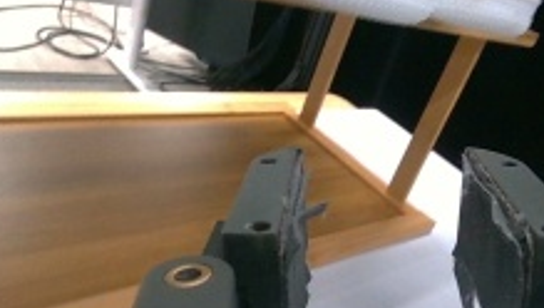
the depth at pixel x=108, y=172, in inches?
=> Roughly 15.8 in
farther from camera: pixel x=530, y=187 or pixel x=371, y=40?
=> Pixel x=371, y=40
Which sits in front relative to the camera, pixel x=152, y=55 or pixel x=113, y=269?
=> Pixel x=113, y=269
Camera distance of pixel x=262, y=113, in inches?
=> Roughly 22.4 in
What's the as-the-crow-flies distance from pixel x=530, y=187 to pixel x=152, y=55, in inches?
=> Roughly 91.5 in
